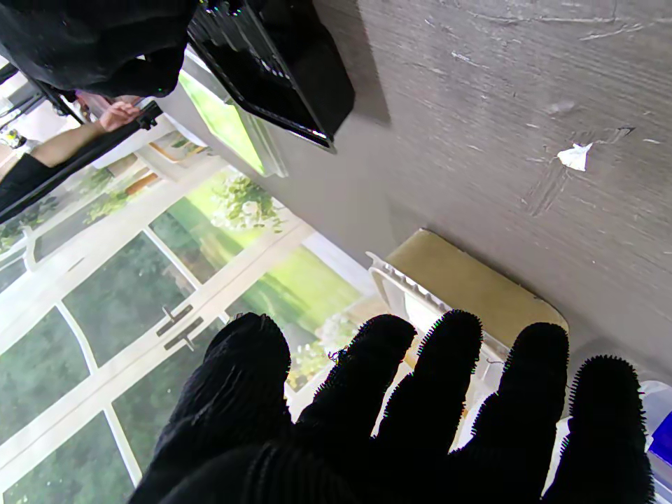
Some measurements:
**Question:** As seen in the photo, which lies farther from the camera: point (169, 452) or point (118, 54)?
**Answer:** point (118, 54)

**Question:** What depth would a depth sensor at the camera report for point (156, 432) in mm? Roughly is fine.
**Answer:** 533 mm

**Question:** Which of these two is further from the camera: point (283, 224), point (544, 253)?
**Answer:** point (283, 224)

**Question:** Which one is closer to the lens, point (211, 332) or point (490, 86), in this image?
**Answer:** point (490, 86)

